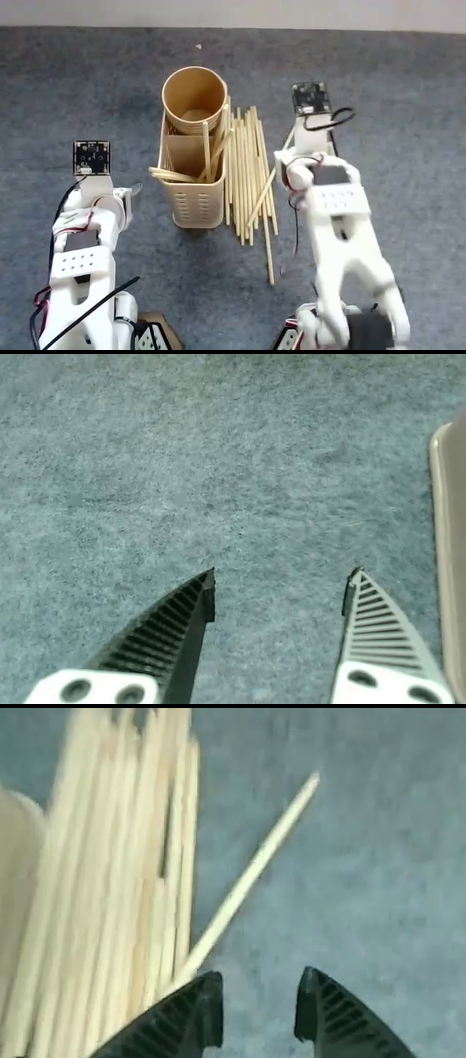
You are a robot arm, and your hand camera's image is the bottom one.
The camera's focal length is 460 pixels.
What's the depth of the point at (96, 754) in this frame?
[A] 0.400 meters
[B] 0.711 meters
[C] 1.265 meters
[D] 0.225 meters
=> [D]
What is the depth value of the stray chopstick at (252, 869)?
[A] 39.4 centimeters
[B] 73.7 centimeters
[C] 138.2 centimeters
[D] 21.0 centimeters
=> [D]
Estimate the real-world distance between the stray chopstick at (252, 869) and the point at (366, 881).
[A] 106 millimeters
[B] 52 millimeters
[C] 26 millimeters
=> [B]
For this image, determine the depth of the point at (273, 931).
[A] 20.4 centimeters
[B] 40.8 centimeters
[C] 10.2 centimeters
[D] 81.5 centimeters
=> [A]
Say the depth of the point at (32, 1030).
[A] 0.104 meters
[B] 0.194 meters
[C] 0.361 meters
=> [B]
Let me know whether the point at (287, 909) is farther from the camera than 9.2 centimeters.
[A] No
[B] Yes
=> [B]
